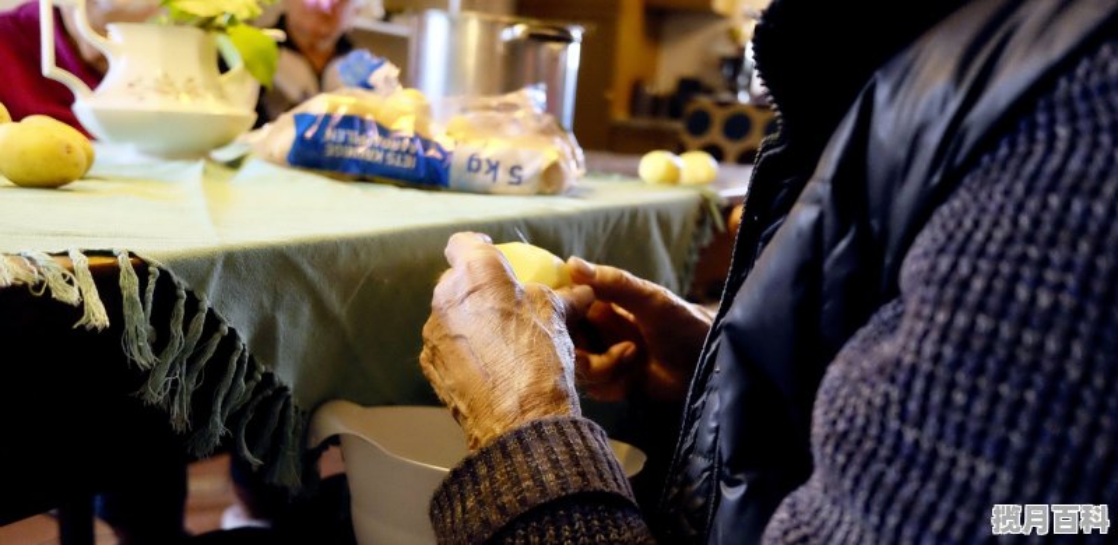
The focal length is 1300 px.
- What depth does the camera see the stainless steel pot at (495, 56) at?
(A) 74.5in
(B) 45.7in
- A
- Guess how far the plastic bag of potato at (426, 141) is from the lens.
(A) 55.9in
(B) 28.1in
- A
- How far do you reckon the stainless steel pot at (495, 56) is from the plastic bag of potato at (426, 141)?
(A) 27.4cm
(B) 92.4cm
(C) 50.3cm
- C
